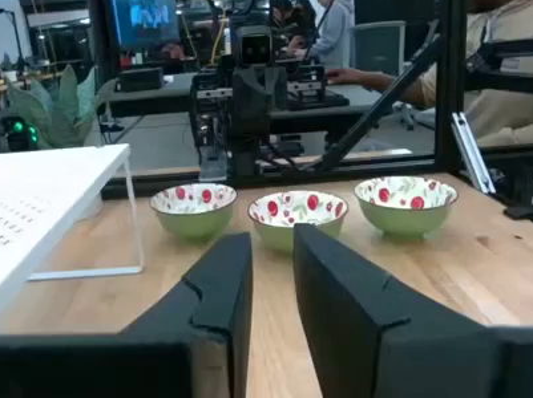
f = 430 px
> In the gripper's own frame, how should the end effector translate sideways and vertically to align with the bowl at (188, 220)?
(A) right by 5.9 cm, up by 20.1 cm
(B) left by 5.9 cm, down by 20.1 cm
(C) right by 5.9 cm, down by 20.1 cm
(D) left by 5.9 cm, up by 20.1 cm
B
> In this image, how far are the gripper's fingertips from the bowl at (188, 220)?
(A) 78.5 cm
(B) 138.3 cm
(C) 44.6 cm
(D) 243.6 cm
C
